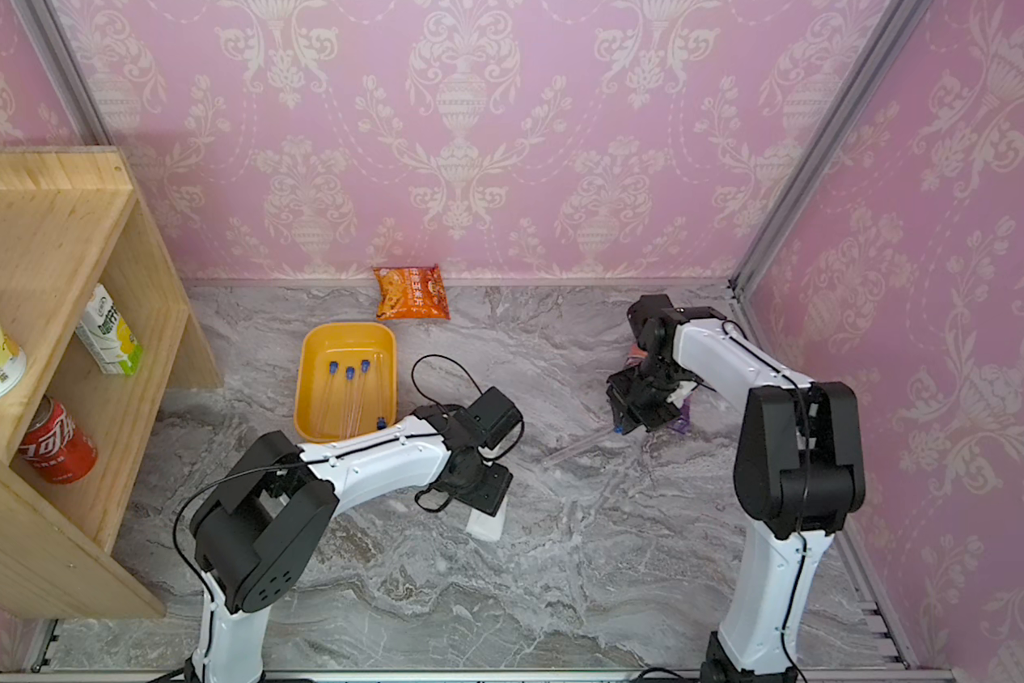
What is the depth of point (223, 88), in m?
0.94
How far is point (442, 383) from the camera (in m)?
1.08
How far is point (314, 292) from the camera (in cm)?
121.5
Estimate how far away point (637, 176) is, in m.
1.07
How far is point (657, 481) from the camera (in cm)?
95.4
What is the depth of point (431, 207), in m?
1.12
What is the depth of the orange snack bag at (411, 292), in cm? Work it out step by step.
Opposite edges: (376, 294), (446, 291)
Actual size ~ 13.9 cm
Size in the image = sqrt((446 - 376)**2 + (294 - 291)**2) = 70 px
Focal length ~ 600 px
Depth = focal length * actual size / size in the image = 600 * 13.9 / 70 = 119.1 cm
